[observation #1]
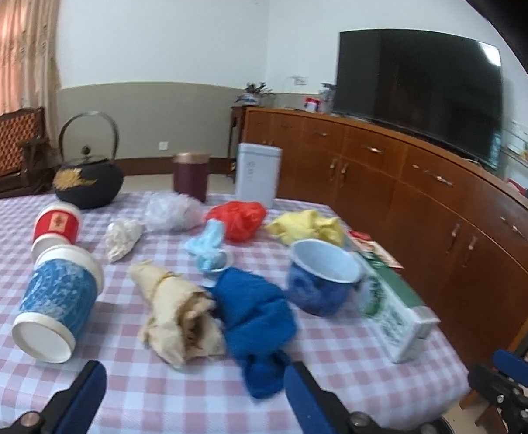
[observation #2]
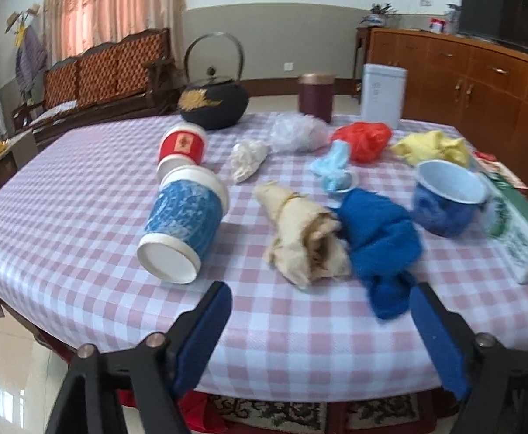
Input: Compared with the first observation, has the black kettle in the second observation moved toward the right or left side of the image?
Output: right
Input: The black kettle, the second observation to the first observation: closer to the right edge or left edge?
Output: left edge
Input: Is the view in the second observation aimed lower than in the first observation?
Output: yes
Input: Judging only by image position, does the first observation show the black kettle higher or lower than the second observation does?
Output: lower
